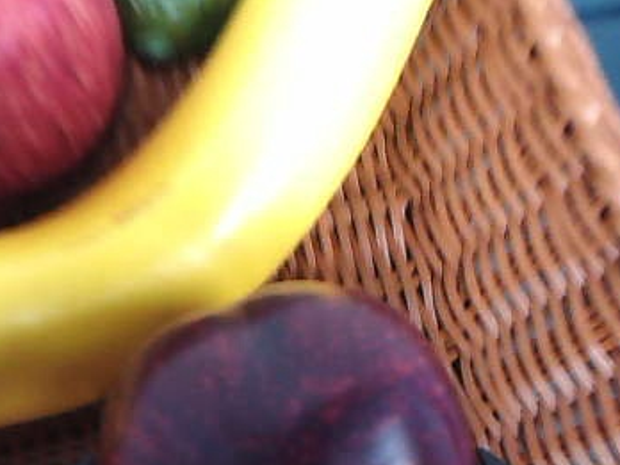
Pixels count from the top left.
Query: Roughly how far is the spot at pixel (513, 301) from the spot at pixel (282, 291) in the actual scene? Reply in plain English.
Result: About 0.090 metres.
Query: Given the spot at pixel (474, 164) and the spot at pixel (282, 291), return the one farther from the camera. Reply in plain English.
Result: I think the spot at pixel (474, 164).
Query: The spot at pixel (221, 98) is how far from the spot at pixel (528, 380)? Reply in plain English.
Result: Somewhere around 0.096 metres.
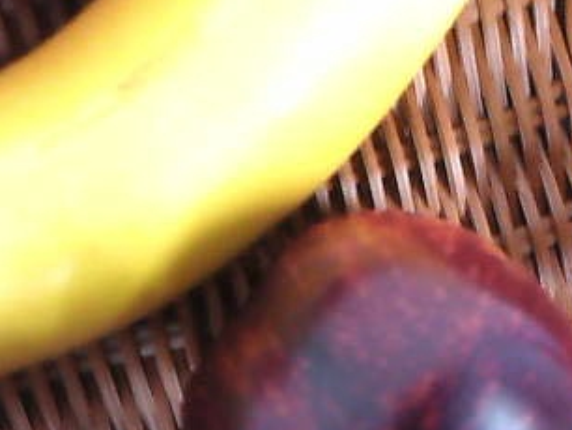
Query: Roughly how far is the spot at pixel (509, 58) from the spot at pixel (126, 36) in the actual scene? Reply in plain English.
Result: About 0.075 metres.
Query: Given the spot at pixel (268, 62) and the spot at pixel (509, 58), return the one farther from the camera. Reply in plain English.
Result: I think the spot at pixel (509, 58).
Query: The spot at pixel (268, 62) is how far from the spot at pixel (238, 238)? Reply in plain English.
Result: Somewhere around 0.026 metres.
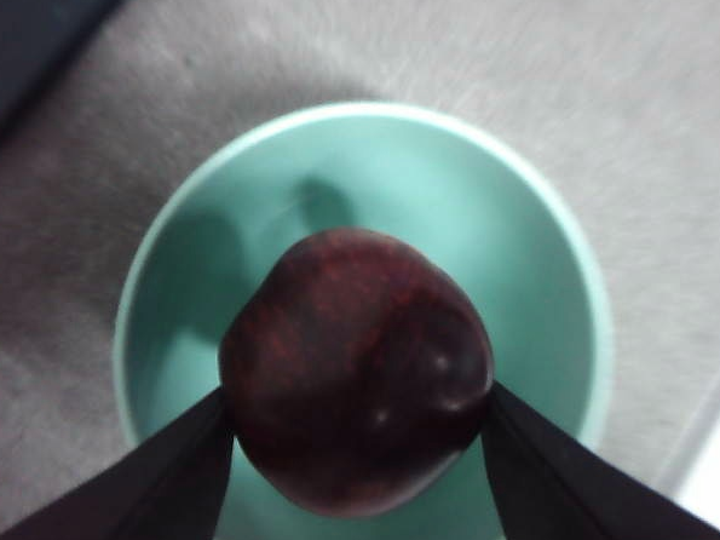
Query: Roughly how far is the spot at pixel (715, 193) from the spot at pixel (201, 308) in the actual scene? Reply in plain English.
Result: About 0.195 metres.
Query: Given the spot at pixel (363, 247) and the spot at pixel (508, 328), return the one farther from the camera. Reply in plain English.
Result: I think the spot at pixel (508, 328).
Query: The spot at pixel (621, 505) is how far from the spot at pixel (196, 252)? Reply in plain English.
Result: Somewhere around 0.117 metres.
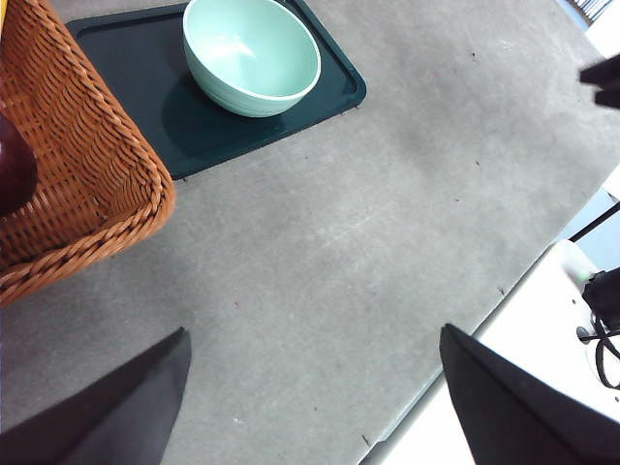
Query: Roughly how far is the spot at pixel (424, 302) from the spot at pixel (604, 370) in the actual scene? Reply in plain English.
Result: About 0.229 metres.
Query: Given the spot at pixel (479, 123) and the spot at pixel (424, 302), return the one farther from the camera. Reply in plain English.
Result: I think the spot at pixel (479, 123).
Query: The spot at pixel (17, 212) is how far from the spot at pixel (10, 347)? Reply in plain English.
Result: Somewhere around 0.086 metres.
